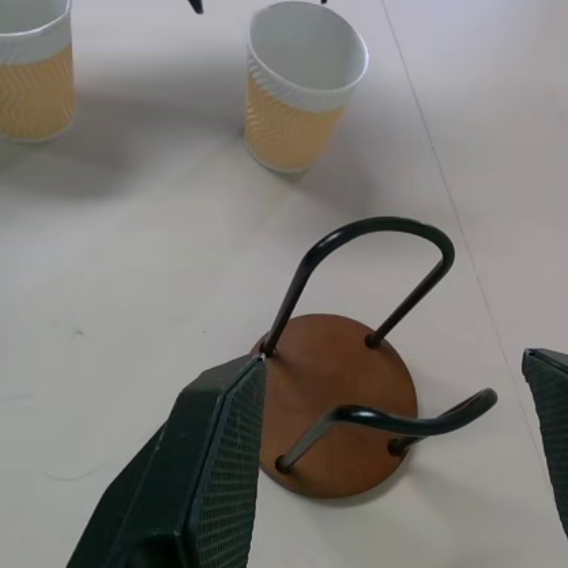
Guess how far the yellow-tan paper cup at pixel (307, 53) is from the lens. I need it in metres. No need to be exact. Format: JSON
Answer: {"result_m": 0.34}
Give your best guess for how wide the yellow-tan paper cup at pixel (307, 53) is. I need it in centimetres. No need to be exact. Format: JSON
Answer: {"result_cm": 6}
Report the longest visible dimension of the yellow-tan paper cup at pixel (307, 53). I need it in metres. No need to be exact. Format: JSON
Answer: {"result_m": 0.10}
